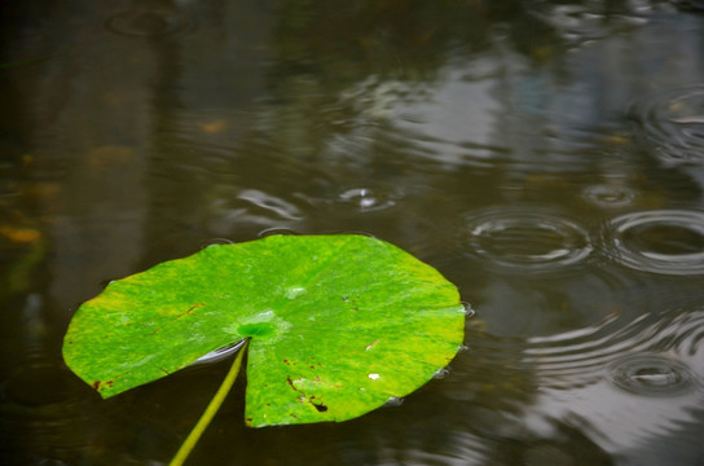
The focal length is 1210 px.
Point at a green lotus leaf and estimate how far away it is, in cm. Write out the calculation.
Pixel: (289, 324)
Edges: (67, 332), (463, 320)
Size in pixels = √((463 − 67)² + (332 − 320)²) = 396 px
Physical size ≈ 19.0 cm
Depth = focal length × physical size ÷ size in pixels = 1210 × 19.0 ÷ 396 = 58.1 cm
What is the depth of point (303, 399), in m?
0.537
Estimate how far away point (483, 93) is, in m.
0.830
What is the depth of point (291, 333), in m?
0.570
